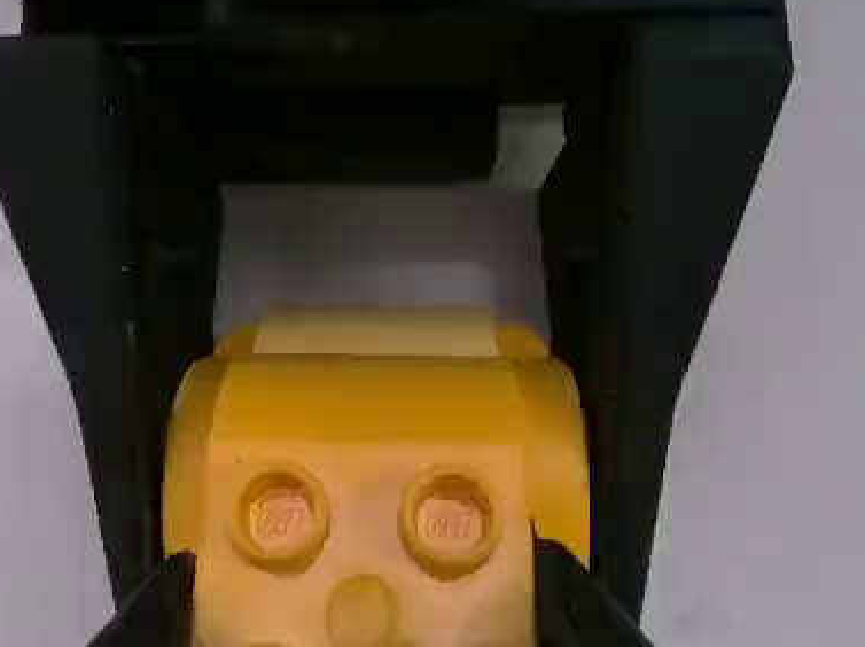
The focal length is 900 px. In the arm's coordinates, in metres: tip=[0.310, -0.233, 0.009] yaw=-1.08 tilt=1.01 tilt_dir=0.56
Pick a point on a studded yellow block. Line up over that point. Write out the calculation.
Studded yellow block: pixel (365, 595)
Where the gripper would land: (366, 595)
Gap right in the picture ≈ 0.001 m
Gap up in the picture ≈ -0.002 m
Picture right, in the arm's axes = (cos(yaw), sin(yaw)) = (cos(-1.08), sin(-1.08)) = (0.471, -0.882)
Picture up, in the arm's axes = (-sin(yaw), cos(yaw)) = (0.882, 0.471)
Move = gap right * picture right + gap up * picture up = 0.001 * (0.471, -0.882) + (-0.002) * (0.882, 0.471) = (-0.001, -0.002) m
Target = tip + move = (0.310, -0.233) + (-0.001, -0.002) = (0.309, -0.235) m
Length of the move = sqrt((-0.001)^2 + (-0.002)^2) = 0.002 m
Lined up before the move (within 0.02 m)? 0.002 < 0.02, so yes
